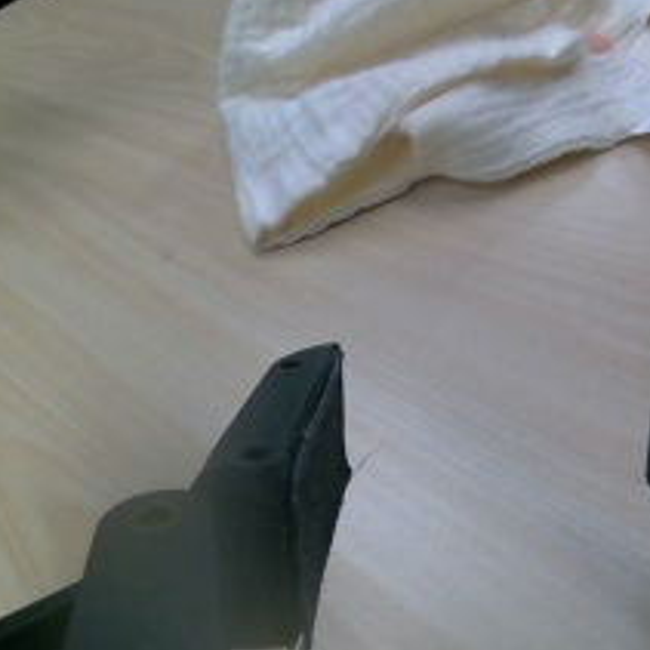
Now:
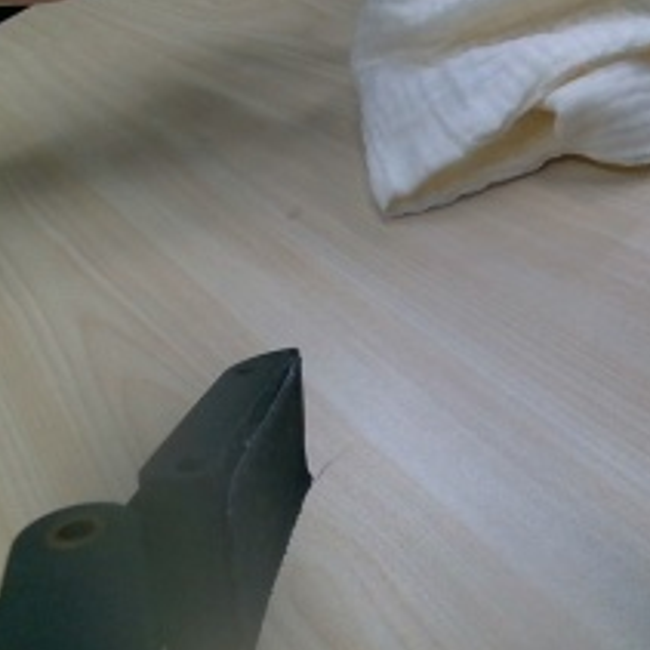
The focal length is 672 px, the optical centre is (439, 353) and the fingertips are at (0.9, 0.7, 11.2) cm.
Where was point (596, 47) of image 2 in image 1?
[444, 70]
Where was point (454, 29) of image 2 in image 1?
[312, 62]
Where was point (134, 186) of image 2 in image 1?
[3, 240]
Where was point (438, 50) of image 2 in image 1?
[301, 84]
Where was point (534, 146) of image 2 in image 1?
[397, 170]
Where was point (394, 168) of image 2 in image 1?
[261, 201]
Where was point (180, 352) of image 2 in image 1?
[48, 407]
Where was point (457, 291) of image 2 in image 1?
[328, 317]
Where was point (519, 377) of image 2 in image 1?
[388, 397]
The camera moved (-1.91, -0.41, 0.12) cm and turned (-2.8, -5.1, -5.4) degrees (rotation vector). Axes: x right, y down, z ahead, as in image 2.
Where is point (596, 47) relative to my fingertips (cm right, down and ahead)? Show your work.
Match in image 1: (444, 70)
Lens distortion: small
Without the rotation = (444, 70) rotated by (2.8, 5.1, 5.4) degrees = (534, 33)
Parallax in x = 534 - 596 = -62 px
Pixels from centre = 534 - 439 = 95 px
Depth = (focal length × move right - pixels from centre × move ahead) / parallax = (672 × (-1.91) - 95 × 0.12) / (-62) = (-1283.52 - 11.4) / (-62) = -1294.92 / (-62) = 20.9 cm
Right of the camera = (x - centre x) × depth / focal length = (596 - 439) × 20.9 / 672 = 4.9 cm
Down from the camera = (y - centre y) × depth / focal length = (47 - 353) × 20.9 / 672 = -9.5 cm
From the fingertips = (right, down, depth) - fingertips = (4.9, -9.5, 20.9) - (0.9, 0.7, 11.2) = (4.0, -10.2, 9.7) cm
Would closing now pinch that exact spot? no
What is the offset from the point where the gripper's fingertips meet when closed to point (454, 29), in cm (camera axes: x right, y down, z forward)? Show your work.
Match in image 1: (312, 62)
Lens distortion: small
Without the rotation = (312, 62) rotated by (2.8, 5.1, 5.4) degrees = (400, 18)
Parallax in x = 400 - 454 = -54 px
Pixels from centre = 400 - 439 = -39 px
Depth = (focal length × move right - pixels from centre × move ahead) / parallax = (672 × (-1.91) - (-39) × 0.12) / (-54) = (-1283.52 - (-4.68)) / (-54) = -1278.84 / (-54) = 23.7 cm
Right of the camera = (x - centre x) × depth / focal length = (454 - 439) × 23.7 / 672 = 0.5 cm
Down from the camera = (y - centre y) × depth / focal length = (29 - 353) × 23.7 / 672 = -11.4 cm
From the fingertips = (right, down, depth) - fingertips = (0.5, -11.4, 23.7) - (0.9, 0.7, 11.2) = (-0.4, -12.1, 12.5) cm
Would closing now pinch that exact spot? no
